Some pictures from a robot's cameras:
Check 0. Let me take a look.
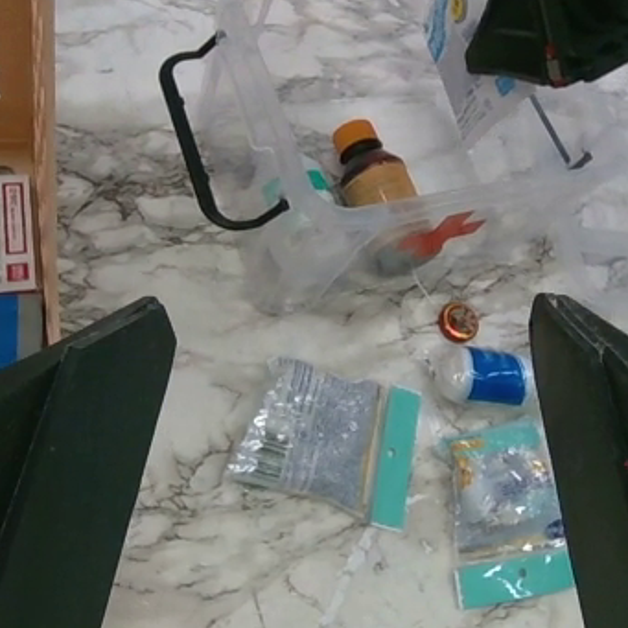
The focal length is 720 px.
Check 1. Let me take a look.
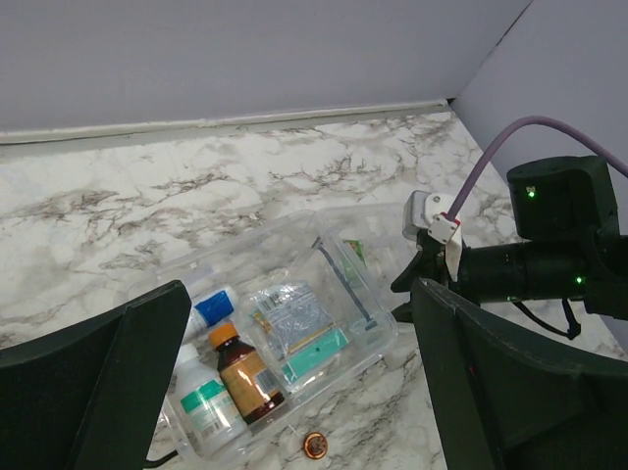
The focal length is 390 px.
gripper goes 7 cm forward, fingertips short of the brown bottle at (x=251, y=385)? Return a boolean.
false
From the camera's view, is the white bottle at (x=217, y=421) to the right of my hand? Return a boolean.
false
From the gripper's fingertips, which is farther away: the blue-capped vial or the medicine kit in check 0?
blue-capped vial
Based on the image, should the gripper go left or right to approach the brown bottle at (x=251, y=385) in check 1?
left
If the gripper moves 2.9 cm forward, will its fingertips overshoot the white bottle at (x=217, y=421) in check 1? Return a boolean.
true
